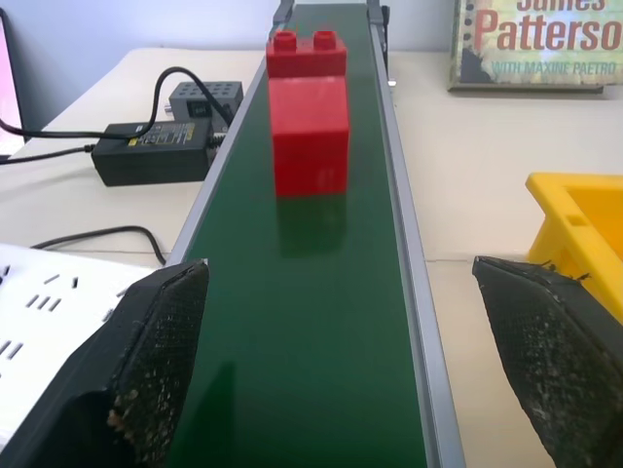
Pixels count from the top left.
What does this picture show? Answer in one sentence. Red blocks sit on a dark green conveyor belt on a pale table, seen between the two black fingers of a gripper.
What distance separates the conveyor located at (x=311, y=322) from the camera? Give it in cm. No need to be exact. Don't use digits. Twelve centimetres.
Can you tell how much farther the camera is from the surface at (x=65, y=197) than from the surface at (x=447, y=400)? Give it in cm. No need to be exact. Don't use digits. Twenty centimetres.
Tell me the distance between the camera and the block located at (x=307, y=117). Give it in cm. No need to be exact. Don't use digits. Sixteen centimetres.
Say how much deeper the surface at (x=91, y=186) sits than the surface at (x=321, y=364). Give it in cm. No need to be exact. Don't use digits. Twenty centimetres.
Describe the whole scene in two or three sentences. A green belt with grey metal edges runs away from the camera across a pale tabletop, with red blocks on it. To the left are a black power adapter with cables and a white panel with dark slots, and to the right are part of a yellow container and, further back, a James Patterson book. Two black gripper fingers reach in from the lower edges of the view.
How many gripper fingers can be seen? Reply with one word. Two
